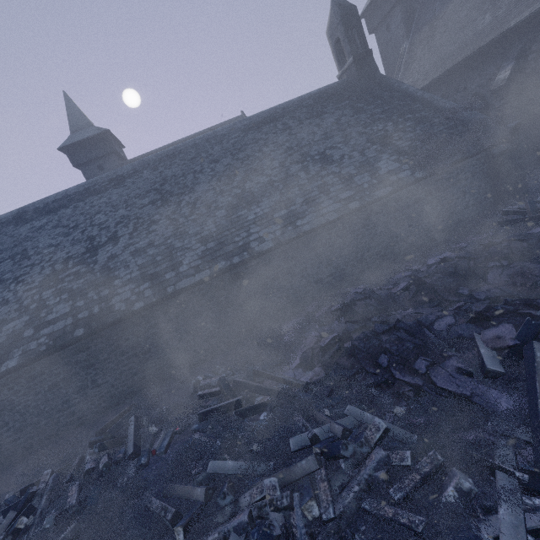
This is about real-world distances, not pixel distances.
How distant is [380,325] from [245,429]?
12.2 feet

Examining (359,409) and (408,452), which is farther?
(359,409)

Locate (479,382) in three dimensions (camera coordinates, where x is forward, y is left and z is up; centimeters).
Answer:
(431, -335, -180)

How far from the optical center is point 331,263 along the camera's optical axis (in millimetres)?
10430

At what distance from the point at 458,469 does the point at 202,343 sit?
800cm

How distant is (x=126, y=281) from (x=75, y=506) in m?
6.28

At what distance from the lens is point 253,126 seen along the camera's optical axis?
1460cm

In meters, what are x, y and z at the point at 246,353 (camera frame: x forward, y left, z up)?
(8.57, 0.74, -2.64)

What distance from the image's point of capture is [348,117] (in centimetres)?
1353

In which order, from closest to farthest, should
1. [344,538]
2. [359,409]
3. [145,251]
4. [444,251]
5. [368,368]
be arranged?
[344,538] → [359,409] → [368,368] → [444,251] → [145,251]

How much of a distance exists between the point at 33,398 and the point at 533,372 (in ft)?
42.5

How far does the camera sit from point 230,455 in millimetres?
5320

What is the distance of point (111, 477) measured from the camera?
5.91 metres

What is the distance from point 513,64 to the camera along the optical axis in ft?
42.5

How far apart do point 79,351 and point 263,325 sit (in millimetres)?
6257

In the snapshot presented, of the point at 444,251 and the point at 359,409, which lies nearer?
the point at 359,409

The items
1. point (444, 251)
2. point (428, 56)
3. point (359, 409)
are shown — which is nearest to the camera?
point (359, 409)

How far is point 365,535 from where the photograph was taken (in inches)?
131

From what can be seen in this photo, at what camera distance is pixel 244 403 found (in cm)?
642

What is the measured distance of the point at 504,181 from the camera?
11.1 m

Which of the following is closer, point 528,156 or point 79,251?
point 79,251

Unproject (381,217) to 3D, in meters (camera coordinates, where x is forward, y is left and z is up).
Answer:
(10.59, -4.39, 2.07)

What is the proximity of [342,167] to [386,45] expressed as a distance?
741 inches
